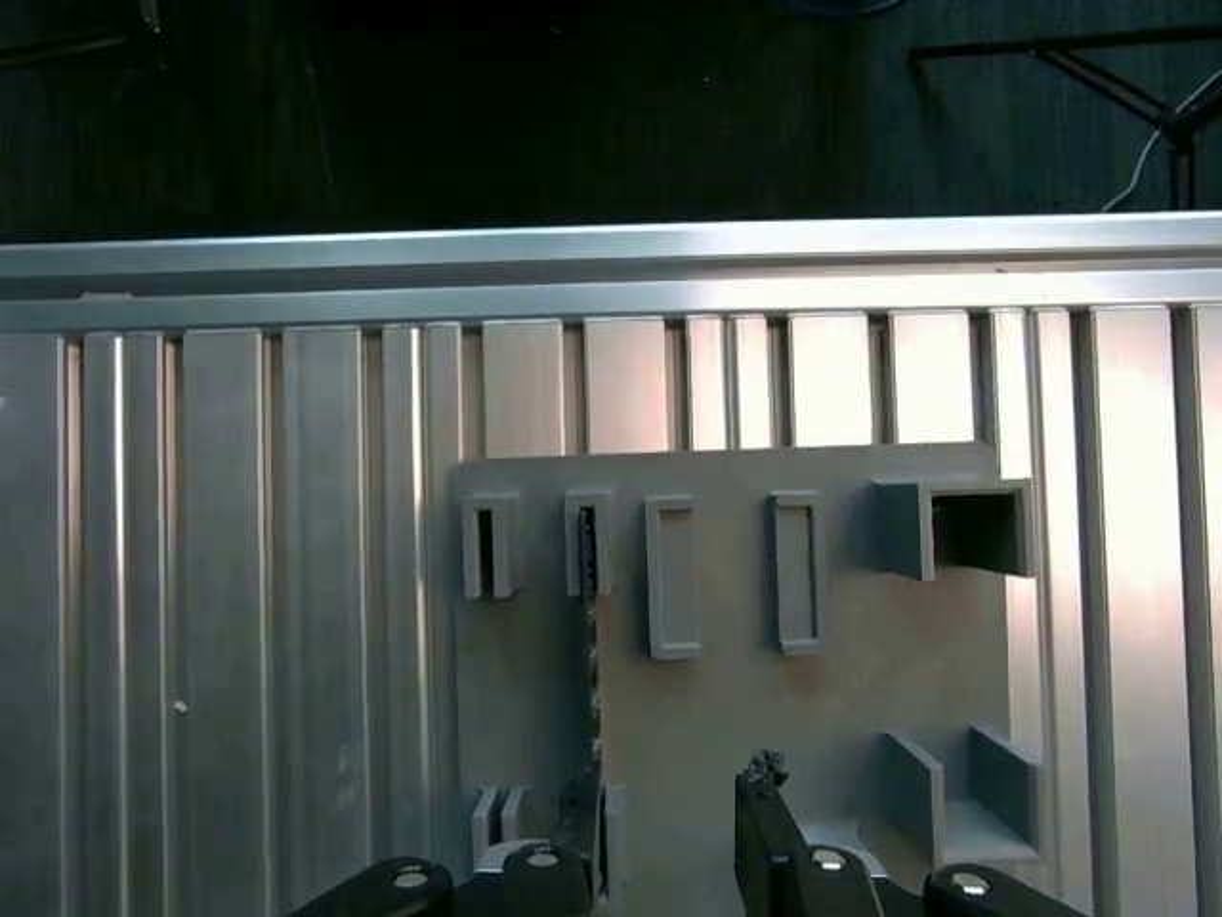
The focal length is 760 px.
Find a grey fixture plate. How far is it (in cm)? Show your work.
Location: (707, 686)
Edges: (459, 692), (1005, 673)
Apparent size = sqrt((1005 - 459)^2 + (692 - 673)^2) = 546 px
True size: about 20.8 cm
Distance = focal length * true size / apparent size = 760 * 20.8 / 546 = 29.0 cm
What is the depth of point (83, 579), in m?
0.292
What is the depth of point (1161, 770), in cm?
29.0
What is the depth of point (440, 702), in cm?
29.1
